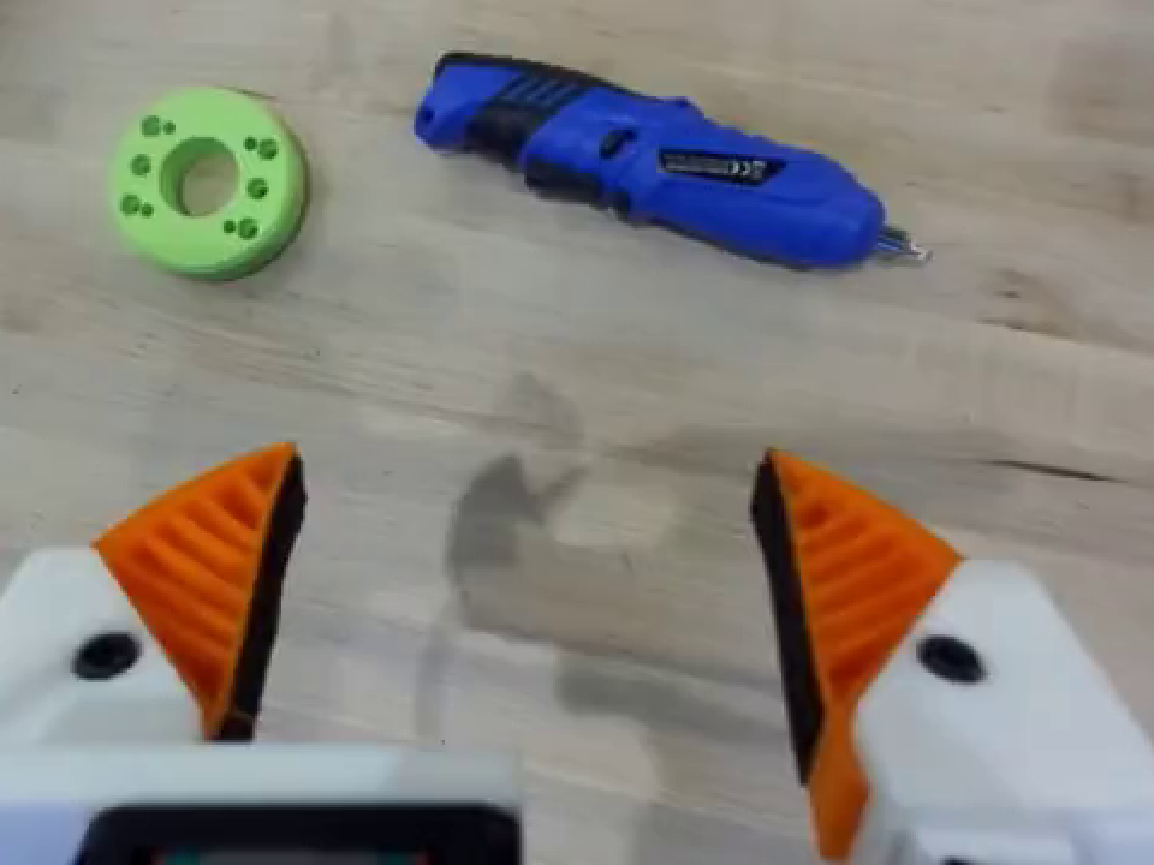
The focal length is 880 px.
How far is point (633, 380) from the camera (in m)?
0.400
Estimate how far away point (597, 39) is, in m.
0.412
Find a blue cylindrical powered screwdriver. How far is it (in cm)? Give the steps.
Pixel: (614, 147)
Opposite edges: (430, 93), (907, 234)
Size in pixels = √((907 - 430)² + (234 - 93)²) = 497 px
True size ≈ 21.8 cm
Distance = focal length · true size / size in pixels = 880 · 21.8 / 497 = 38.6 cm
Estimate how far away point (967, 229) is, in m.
0.391
